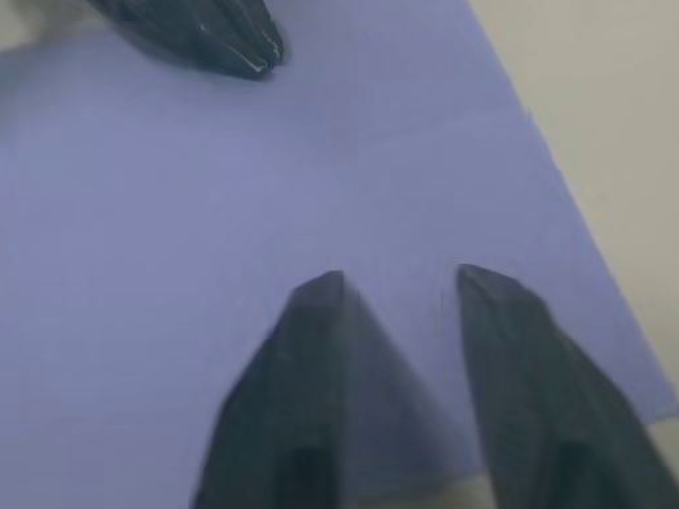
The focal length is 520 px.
[request] Which is closest to the camera between the point at (490, 145) and the point at (320, 330)?
[reply] the point at (320, 330)
[request] How far from the camera would you say the point at (303, 179) is (inches)?
[reply] about 5 in
[request] Kindly provide the distance between the point at (490, 145) and the point at (155, 77). I need it in inches.
[reply] about 4 in
[request] Guess how far the point at (317, 286) is from the lens. I need it in inches.
[reply] about 4 in
[request] distance from camera to the point at (155, 77) (inches)?
[reply] about 5 in
[request] In this picture, how far from the camera is the point at (413, 309) (inches)?
[reply] about 4 in
